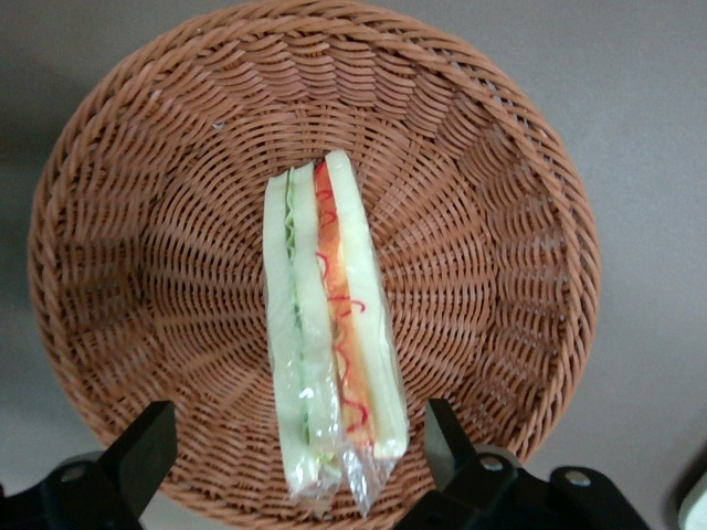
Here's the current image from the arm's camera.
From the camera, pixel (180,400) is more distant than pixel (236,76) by 6 centimetres.
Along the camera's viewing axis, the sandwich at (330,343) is 17 centimetres out.
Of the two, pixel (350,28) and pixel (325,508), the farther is pixel (325,508).
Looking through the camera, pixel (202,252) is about 26 centimetres away.
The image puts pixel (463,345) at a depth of 26 centimetres.
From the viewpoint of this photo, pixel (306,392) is 17 centimetres away.
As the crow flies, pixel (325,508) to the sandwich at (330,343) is 15 centimetres.
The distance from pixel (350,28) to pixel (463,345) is 18 centimetres.
